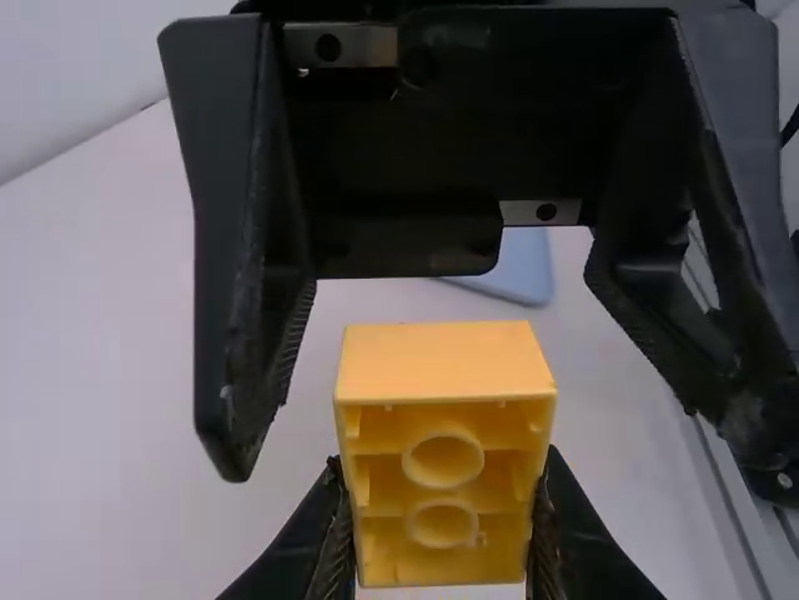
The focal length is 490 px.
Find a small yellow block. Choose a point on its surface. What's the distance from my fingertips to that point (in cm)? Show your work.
Where the fingertips would meet: pixel (412, 481), depth: about 9.5 cm
Small yellow block: pixel (445, 405), depth: about 7.0 cm
Forward = object depth - fingertip depth = 7.0 - 9.5 = -2.5 cm
Right of the fingertips: about 0.5 cm
Down from the fingertips: about -2.0 cm
Distance = sqrt(forward^2 + right^2 + down^2) = sqrt((-2.5)^2 + 0.5^2 + (-2.0)^2) = 3.2 cm
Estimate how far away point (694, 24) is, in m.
0.091
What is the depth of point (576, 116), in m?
0.116
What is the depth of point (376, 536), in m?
0.066
